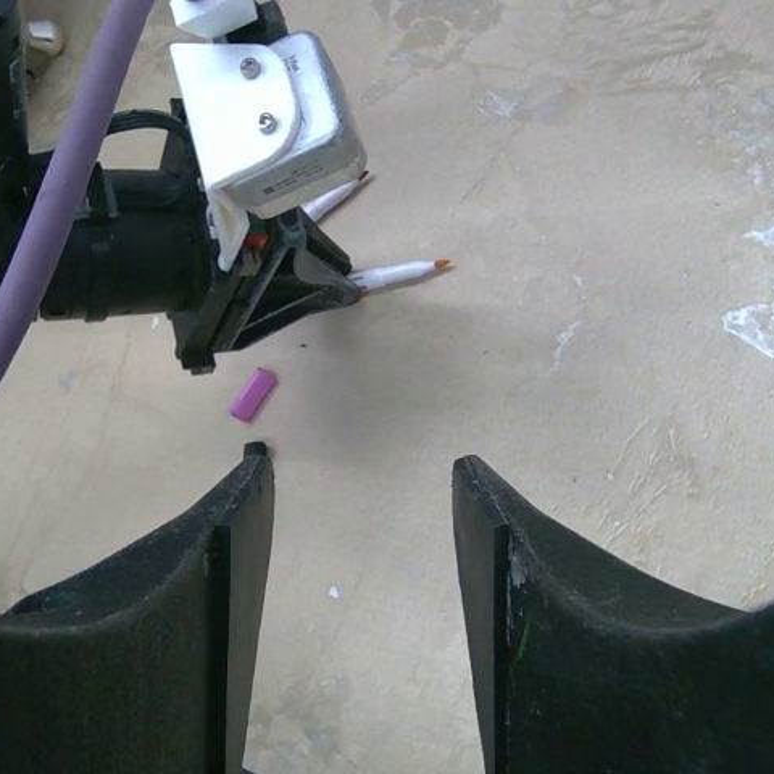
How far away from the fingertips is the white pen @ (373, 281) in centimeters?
Around 22.9 cm.

